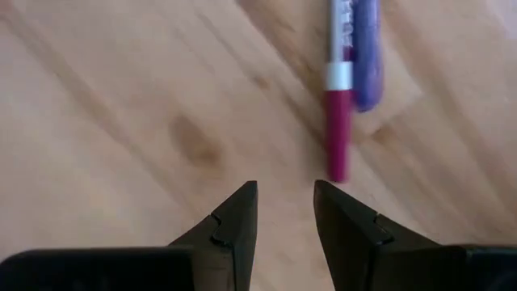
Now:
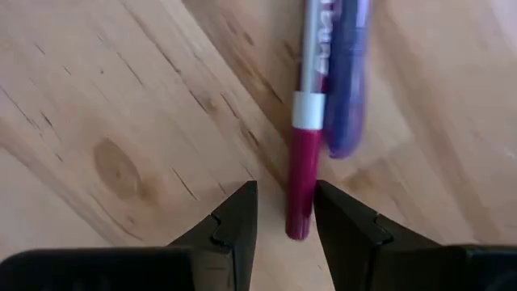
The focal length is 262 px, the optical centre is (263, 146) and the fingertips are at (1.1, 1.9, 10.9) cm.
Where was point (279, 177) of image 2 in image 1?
[317, 133]
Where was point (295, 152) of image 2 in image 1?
[330, 108]
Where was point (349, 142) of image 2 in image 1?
[373, 98]
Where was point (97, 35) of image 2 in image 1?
[171, 32]
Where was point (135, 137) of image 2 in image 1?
[203, 111]
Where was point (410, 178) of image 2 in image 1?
[425, 129]
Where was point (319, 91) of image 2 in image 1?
[346, 60]
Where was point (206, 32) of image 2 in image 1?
[257, 27]
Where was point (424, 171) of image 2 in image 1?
[436, 122]
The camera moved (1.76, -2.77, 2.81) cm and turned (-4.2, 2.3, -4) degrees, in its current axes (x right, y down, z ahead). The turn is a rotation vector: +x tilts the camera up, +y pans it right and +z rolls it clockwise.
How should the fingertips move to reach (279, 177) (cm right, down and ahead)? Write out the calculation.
In image 1: (317, 133)
Lens distortion: small
Corrected for the turn = (317, 133) rotated by (4.2, -2.3, 4) degrees = (308, 117)
Disparity in y = 117 − 177 = -60 px
Pixels from centre = 117 − 146 = -29 px
Depth = (focal length × move down − pixels from centre × move ahead) ÷ disparity = (262 × (-2.77) − (-29) × 2.81) ÷ (-60) = (-725.74 − (-81.49)) ÷ (-60) = -644.25 ÷ (-60) = 10.7 cm
Right of the camera = (x − centre x) × depth ÷ focal length = (279 − 263) × 10.7 ÷ 262 = 0.7 cm
Down from the camera = (y − centre y) × depth ÷ focal length = (177 − 146) × 10.7 ÷ 262 = 1.3 cm
From the fingertips = (right, down, depth) − fingertips = (0.7, 1.3, 10.7) − (1.1, 1.9, 10.9) = (-0.4, -0.6, -0.2) cm
Between the fingers? yes
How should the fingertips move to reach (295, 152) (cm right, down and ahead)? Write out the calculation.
In image 1: (330, 108)
Lens distortion: small
Corrected for the turn = (330, 108) rotated by (4.2, -2.3, 4) degrees = (323, 93)
Disparity in y = 93 − 152 = -59 px
Pixels from centre = 93 − 146 = -53 px
Depth = (focal length × move down − pixels from centre × move ahead) ÷ disparity = (262 × (-2.77) − (-53) × 2.81) ÷ (-59) = (-725.74 − (-148.93)) ÷ (-59) = -576.81 ÷ (-59) = 9.8 cm
Right of the camera = (x − centre x) × depth ÷ focal length = (295 − 263) × 9.8 ÷ 262 = 1.2 cm
Down from the camera = (y − centre y) × depth ÷ focal length = (152 − 146) × 9.8 ÷ 262 = 0.2 cm
From the fingertips = (right, down, depth) − fingertips = (1.2, 0.2, 9.8) − (1.1, 1.9, 10.9) = (0.1, -1.7, -1.1) cm
Between the fingers? no
